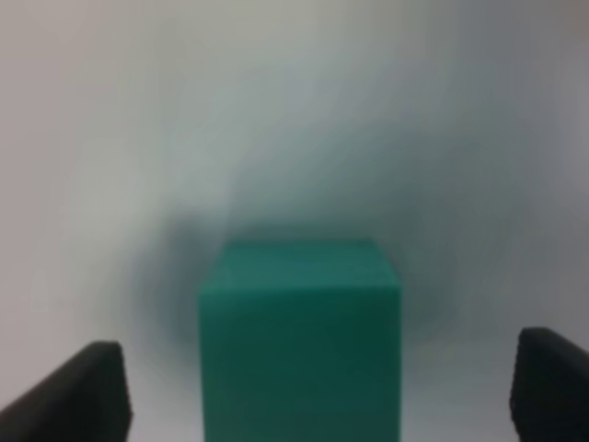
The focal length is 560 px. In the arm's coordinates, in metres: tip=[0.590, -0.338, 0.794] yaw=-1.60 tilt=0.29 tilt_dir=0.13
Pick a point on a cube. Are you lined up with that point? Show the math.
Cube: at (300, 341)
Where the gripper would land: (308, 361)
Error right in the image ≈ -0.002 m
Error up in the image ≈ 0.008 m
Image right, in the arm's axes = (cos(yaw), sin(yaw)) = (cos(-1.60), sin(-1.60)) = (-0.029, -1.000)
Image up, in the arm's axes = (-sin(yaw), cos(yaw)) = (1.000, -0.029)
Move = error right × image right + error up × image up = -0.002 × (-0.029, -1.000) + 0.008 × (1.000, -0.029) = (0.008, 0.002) m
Target = tip + move = (0.590, -0.338) + (0.008, 0.002) = (0.598, -0.336) m
Distance to move = √(0.008² + 0.002²) = 0.008 m
Lined up (within 0.02 m)? 0.008 < 0.02, so yes
